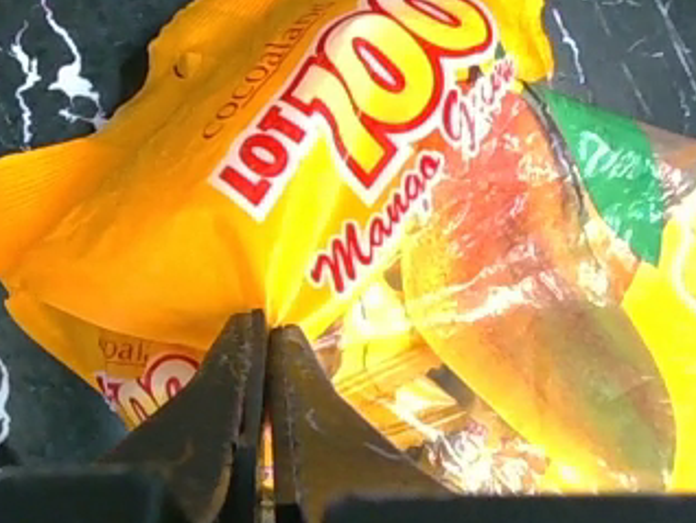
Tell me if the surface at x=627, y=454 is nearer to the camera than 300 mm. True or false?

True

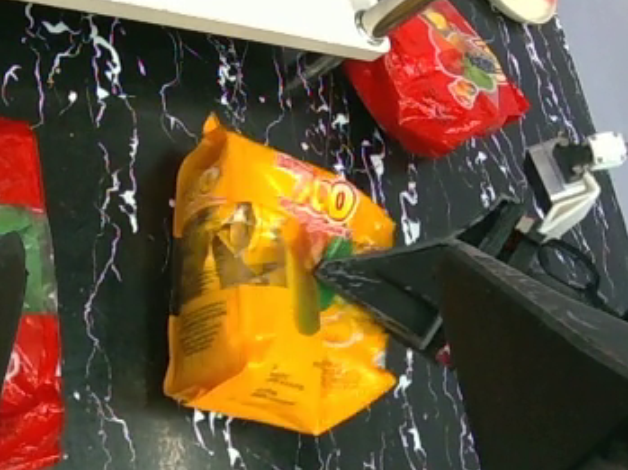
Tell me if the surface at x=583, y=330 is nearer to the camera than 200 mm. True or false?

True

